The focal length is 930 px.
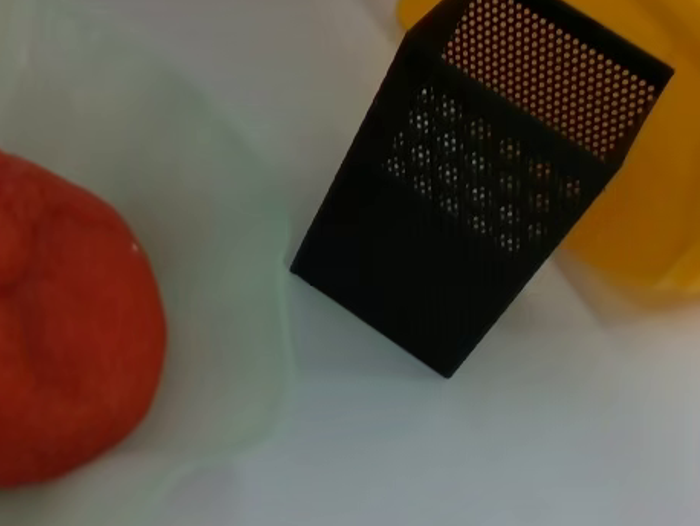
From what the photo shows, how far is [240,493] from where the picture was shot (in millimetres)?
295

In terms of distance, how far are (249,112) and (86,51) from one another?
0.363 ft

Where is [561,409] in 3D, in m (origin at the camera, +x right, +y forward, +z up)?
(0.082, 0.370, -0.057)

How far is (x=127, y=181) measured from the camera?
32.4 centimetres

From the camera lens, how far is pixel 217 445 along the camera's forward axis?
259 mm

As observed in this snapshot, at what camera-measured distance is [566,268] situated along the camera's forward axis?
42.9 centimetres

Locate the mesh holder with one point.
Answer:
(479, 187)

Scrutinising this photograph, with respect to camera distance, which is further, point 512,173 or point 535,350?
point 535,350

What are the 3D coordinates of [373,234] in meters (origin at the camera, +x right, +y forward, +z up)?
(0.008, 0.329, 0.010)

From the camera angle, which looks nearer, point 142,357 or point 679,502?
point 142,357

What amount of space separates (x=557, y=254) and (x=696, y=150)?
0.106m

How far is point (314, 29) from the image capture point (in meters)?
0.484

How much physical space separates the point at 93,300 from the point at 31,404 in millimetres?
31

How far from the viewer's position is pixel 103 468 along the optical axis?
0.853ft

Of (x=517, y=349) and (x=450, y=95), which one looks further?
(x=517, y=349)

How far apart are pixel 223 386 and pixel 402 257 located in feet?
0.282

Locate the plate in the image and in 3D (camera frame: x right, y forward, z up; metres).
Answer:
(236, 279), at (-0.036, 0.294, -0.005)

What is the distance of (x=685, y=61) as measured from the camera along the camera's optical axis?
337mm

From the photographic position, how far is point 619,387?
39.0cm
